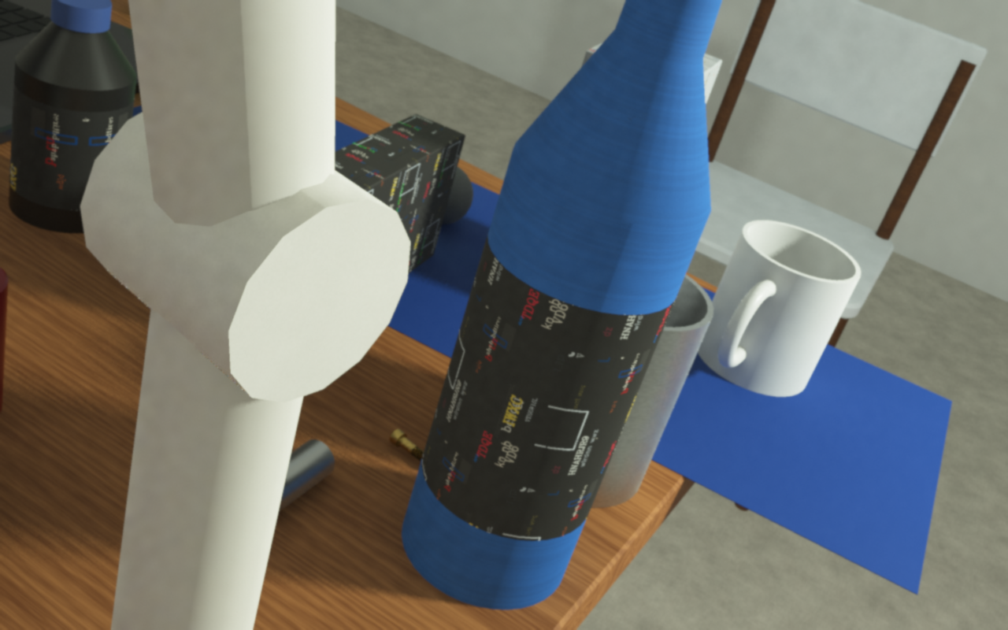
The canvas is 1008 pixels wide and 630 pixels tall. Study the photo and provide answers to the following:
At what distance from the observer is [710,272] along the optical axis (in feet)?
9.50

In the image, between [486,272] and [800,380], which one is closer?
[486,272]

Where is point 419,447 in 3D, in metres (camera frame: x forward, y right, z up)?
(0.536, -0.042, -0.066)

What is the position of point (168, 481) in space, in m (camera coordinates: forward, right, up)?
(0.271, -0.084, -0.042)

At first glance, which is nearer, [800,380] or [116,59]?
[116,59]

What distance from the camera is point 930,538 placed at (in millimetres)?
2104

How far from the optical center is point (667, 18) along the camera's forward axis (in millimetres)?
354

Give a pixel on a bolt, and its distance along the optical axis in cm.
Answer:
(405, 443), 52.7 cm

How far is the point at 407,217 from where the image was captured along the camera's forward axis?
63.7cm

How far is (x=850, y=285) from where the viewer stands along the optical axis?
64.5 cm

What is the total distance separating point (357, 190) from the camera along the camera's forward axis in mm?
244

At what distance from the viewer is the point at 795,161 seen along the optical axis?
344.7 centimetres

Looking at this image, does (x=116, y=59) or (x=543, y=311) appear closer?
(x=543, y=311)

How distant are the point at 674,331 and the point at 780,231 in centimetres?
24.5

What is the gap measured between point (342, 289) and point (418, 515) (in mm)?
231

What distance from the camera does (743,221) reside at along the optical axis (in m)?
1.98

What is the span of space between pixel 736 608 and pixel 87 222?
1678 mm

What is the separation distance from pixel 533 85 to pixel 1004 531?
220.6 cm
